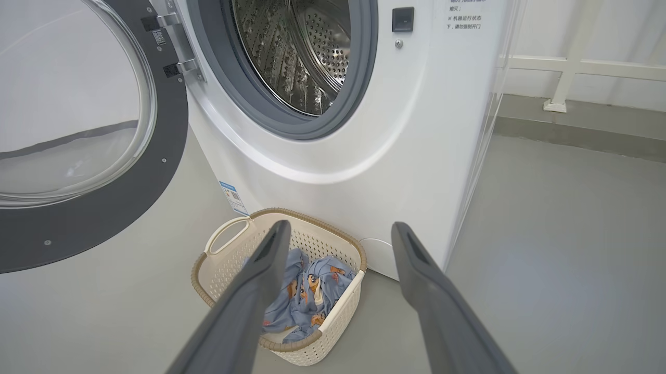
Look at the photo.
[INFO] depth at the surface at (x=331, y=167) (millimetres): 426
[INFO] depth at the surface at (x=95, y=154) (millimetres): 435
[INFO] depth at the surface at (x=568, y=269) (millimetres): 494
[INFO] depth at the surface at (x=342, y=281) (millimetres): 428
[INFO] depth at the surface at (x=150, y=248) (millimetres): 683
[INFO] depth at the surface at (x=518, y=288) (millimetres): 479
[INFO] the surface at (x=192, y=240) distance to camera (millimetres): 690
